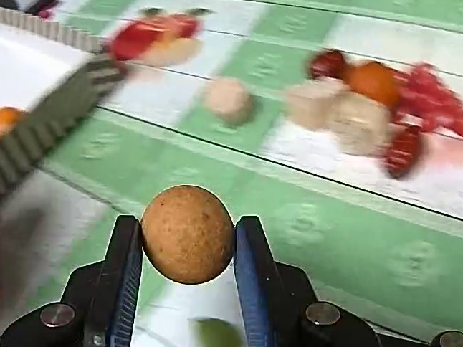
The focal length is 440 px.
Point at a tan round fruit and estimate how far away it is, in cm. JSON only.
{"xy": [188, 244], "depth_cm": 11.1}
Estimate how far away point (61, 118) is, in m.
0.283
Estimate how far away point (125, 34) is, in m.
0.367
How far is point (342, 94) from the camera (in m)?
0.220
